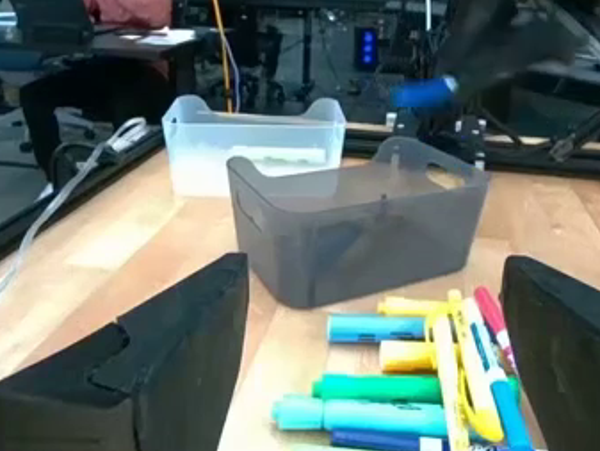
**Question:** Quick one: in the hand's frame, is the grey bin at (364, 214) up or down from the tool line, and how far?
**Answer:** 11.1cm down

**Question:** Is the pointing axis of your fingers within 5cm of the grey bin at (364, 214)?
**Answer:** no

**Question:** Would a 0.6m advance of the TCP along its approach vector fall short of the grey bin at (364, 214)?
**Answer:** no

